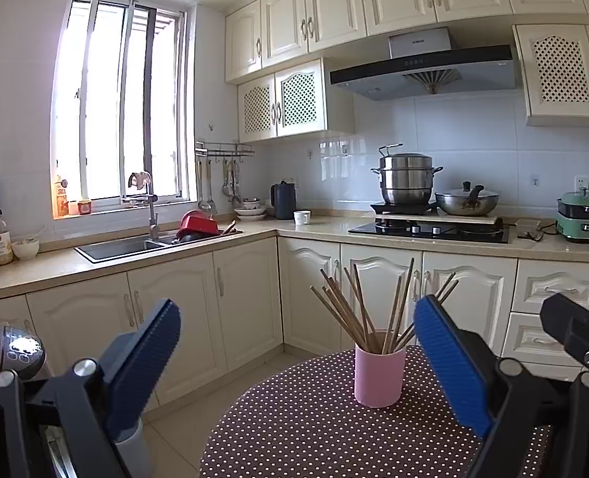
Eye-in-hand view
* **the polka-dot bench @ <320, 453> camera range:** 408 mm
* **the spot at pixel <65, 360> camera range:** 1061 mm
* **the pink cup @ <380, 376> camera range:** 511 mm
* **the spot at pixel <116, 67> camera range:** 1686 mm
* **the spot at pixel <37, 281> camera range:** 965 mm
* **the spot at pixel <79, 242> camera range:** 1590 mm
